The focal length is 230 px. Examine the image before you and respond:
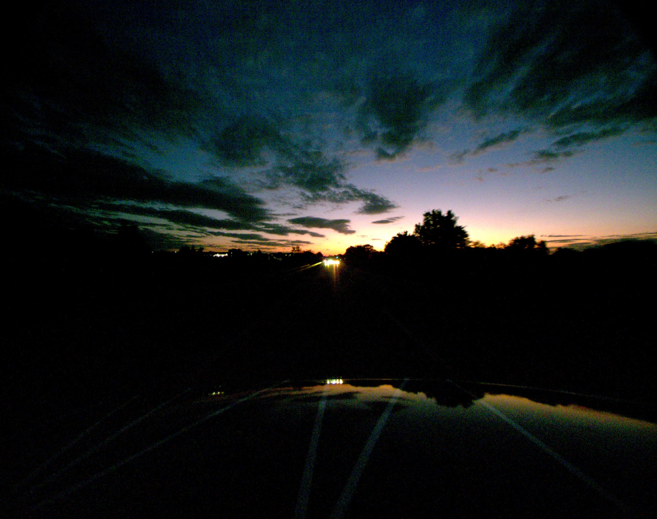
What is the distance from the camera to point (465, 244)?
38.7 m

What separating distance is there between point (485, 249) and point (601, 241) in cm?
2067

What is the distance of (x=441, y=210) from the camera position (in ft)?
147

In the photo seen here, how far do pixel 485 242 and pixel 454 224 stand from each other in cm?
847

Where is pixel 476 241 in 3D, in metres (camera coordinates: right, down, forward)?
(21.44, -2.97, 33.64)

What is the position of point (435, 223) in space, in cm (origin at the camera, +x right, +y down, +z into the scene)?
(2088, -767, 4556)

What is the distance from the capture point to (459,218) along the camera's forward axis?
4135 cm

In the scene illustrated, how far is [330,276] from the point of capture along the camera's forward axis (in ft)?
73.0

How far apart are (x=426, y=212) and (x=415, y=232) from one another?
7386 mm

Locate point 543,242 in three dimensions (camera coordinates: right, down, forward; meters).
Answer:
(70.80, -6.35, 76.59)

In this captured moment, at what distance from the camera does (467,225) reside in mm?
43086

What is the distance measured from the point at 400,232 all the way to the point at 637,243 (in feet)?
148

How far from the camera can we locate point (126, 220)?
45892 millimetres

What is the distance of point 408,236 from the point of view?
205 ft

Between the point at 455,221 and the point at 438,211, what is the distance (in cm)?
463

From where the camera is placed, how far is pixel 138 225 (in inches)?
1816

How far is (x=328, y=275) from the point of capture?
80.1 feet
